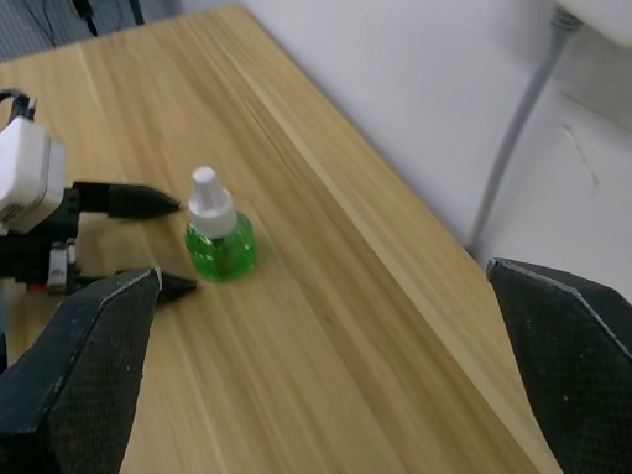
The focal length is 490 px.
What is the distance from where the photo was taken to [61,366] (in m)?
0.061

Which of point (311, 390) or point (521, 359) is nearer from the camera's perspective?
point (521, 359)

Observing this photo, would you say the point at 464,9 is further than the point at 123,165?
No

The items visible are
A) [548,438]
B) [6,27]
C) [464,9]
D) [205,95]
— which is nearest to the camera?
[548,438]

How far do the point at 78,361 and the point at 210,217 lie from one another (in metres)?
0.234

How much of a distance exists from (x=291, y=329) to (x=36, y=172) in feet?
0.568

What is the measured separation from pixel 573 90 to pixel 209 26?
444mm

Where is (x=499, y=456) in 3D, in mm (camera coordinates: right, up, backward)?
(96, -115, -260)

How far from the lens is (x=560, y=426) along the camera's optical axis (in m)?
0.080

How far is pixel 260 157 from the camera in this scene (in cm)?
40.7

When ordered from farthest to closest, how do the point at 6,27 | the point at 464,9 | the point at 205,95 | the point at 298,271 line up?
the point at 6,27 → the point at 205,95 → the point at 298,271 → the point at 464,9

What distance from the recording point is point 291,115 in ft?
1.447

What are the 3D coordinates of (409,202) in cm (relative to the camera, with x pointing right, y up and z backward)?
(7.1, 2.6, -36.9)

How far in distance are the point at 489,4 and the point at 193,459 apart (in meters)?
0.284

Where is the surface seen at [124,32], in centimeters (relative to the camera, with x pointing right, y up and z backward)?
(-22.4, 23.8, -54.4)

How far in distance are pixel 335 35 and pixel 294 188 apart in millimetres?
147

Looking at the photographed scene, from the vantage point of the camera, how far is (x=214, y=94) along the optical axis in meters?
0.466

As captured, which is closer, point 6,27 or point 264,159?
point 264,159

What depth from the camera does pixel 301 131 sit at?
425 millimetres

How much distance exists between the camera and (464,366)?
0.951 feet

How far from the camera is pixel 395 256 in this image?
33.9 centimetres

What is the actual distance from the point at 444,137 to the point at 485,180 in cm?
4.4

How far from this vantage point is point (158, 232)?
1.177ft
